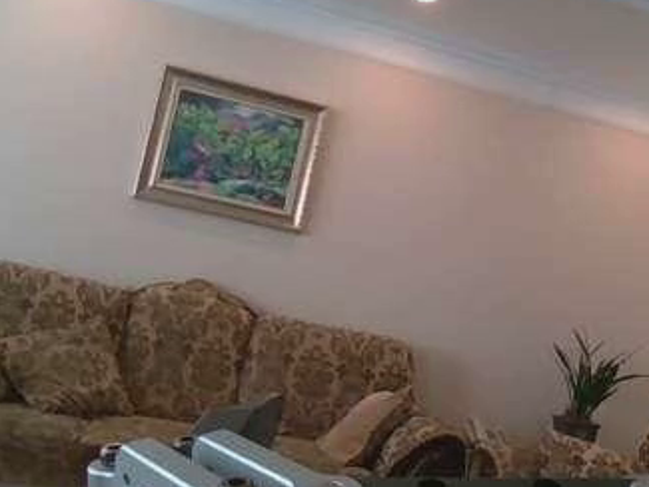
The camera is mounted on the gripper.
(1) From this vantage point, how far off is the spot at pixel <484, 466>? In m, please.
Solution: 2.7 m
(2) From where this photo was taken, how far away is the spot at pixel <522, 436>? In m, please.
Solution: 4.0 m
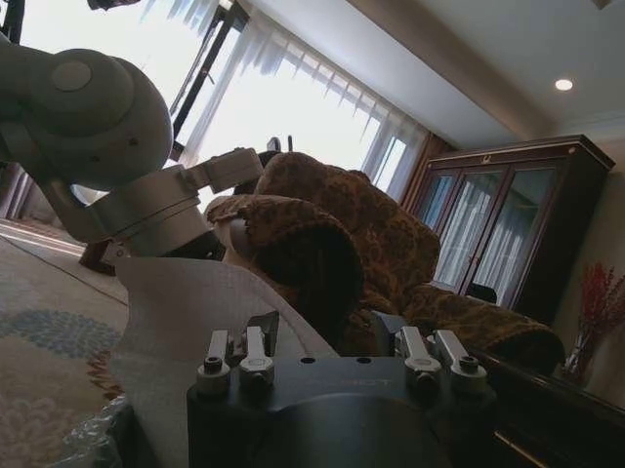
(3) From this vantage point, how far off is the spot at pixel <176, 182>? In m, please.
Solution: 0.3 m
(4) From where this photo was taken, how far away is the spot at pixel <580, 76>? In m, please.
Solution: 2.7 m
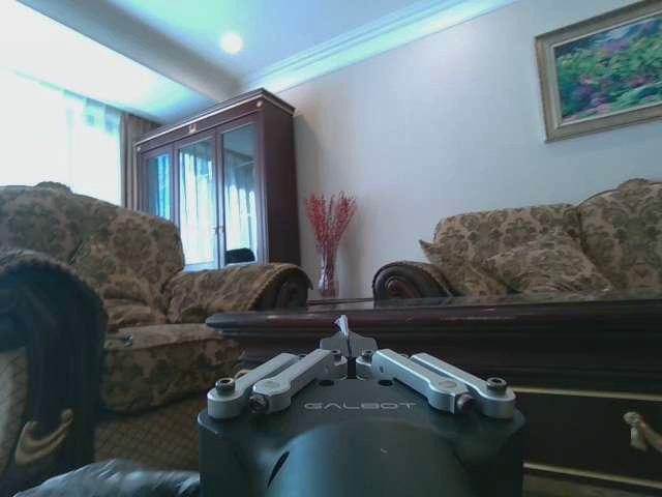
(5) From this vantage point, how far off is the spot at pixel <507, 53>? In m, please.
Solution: 2.6 m
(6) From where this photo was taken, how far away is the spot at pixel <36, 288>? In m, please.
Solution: 0.8 m
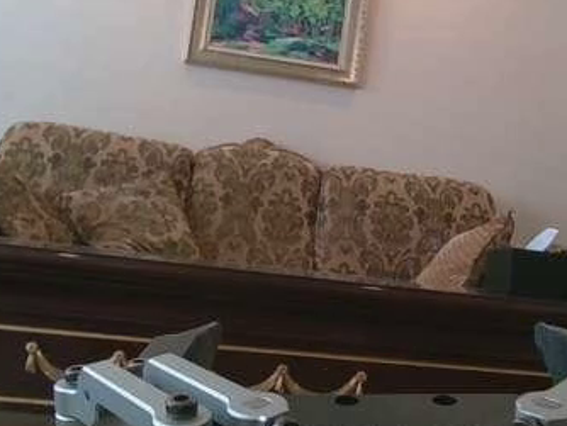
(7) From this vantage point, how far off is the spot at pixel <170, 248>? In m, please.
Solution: 2.5 m
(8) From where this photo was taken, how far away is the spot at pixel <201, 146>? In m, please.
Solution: 3.1 m
